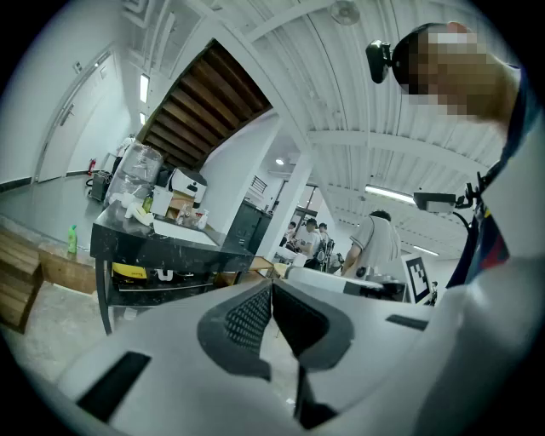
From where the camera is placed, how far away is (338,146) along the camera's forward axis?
199.3 cm

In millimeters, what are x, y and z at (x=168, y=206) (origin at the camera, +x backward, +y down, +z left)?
(-1300, -126, 1251)

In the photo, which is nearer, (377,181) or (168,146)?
(168,146)

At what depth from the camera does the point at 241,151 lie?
1887mm

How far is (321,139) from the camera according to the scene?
6.092ft

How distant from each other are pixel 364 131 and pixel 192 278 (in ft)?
9.31

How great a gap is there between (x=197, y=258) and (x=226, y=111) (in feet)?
7.18

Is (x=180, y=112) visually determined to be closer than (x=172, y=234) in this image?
No

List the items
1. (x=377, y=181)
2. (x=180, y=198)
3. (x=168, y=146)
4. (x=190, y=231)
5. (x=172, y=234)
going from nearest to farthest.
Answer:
(x=172, y=234)
(x=190, y=231)
(x=180, y=198)
(x=168, y=146)
(x=377, y=181)

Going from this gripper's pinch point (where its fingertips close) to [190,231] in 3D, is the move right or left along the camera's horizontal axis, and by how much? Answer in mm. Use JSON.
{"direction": "left", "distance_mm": 649}

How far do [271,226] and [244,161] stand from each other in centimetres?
113.3

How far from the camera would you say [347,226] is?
4.60m

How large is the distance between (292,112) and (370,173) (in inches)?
75.94

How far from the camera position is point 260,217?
2248 millimetres

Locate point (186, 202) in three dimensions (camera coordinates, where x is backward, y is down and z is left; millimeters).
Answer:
(-1509, -195, 1137)

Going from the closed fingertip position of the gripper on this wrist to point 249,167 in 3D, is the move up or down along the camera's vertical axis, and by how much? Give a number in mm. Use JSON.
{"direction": "up", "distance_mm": 722}

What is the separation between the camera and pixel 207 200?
194.8 cm

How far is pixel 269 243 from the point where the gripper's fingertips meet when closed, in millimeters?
2054

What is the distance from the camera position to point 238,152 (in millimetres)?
1939

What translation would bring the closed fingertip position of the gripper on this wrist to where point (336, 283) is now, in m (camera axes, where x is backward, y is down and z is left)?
(-0.002, 0.014, -0.056)

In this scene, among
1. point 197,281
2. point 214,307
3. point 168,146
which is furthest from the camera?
point 168,146

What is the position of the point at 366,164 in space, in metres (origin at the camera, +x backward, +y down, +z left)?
(-1.738, -0.854, -1.539)

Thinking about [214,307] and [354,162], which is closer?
[214,307]

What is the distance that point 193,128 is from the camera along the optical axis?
1.74 meters

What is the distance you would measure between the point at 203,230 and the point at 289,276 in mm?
1097

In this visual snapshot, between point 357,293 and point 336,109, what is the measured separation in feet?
7.04

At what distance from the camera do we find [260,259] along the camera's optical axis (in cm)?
146.8
